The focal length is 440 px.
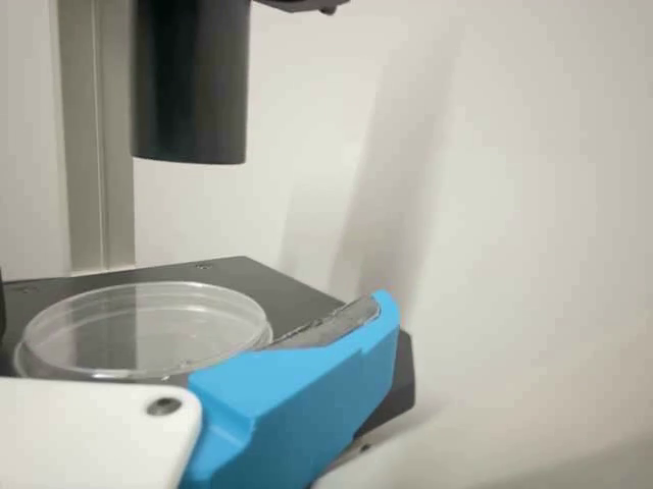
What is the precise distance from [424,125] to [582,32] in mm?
104

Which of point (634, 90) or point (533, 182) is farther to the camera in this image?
point (533, 182)

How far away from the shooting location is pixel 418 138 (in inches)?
12.35

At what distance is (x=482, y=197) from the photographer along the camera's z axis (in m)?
0.280

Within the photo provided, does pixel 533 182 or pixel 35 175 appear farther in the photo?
pixel 35 175

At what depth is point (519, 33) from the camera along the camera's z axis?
242mm

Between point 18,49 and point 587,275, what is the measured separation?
872 mm

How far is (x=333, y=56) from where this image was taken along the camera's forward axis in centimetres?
38.1

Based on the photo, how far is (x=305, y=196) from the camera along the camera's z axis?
1.481 ft

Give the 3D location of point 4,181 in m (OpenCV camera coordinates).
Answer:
(-0.566, -0.108, 0.789)

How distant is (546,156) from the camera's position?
9.75 inches

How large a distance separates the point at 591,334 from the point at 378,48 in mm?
241

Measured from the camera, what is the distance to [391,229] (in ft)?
1.166

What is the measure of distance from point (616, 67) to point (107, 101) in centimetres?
29.9

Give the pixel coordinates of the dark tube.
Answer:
(189, 82)

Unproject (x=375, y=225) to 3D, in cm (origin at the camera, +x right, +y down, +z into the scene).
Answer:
(4.1, -1.5, 37.1)

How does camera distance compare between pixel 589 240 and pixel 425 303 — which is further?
pixel 425 303

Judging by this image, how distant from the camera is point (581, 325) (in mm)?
258
